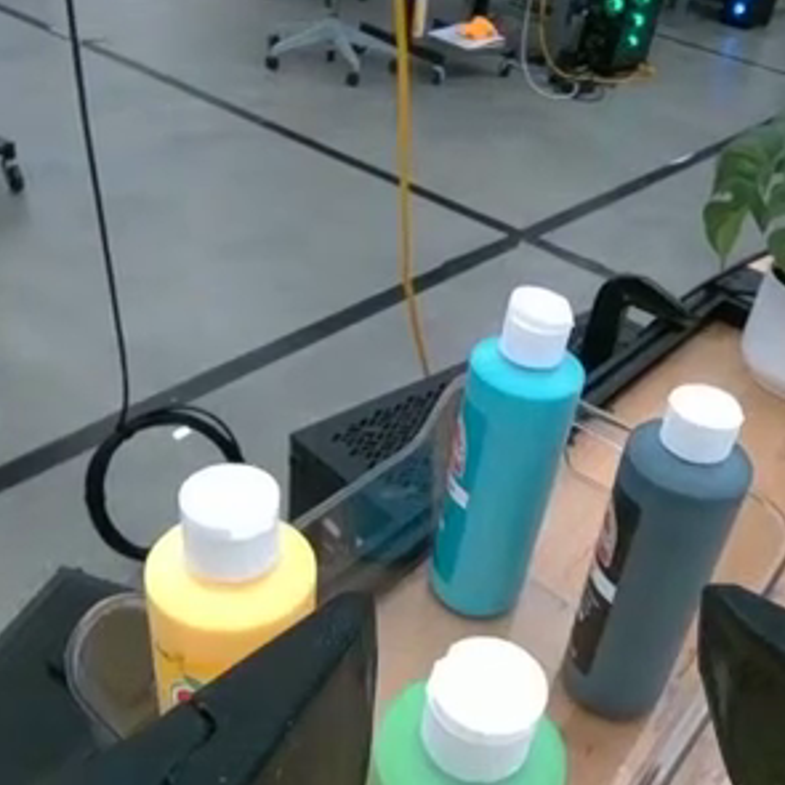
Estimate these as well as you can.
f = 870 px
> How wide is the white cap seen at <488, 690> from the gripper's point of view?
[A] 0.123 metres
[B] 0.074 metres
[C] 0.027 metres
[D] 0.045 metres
C
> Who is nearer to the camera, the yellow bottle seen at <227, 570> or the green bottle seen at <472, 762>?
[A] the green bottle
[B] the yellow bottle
A
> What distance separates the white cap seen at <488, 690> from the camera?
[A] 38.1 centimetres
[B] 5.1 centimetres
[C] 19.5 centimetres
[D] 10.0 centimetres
C
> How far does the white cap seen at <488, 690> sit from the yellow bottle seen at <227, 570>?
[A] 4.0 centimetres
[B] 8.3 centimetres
B
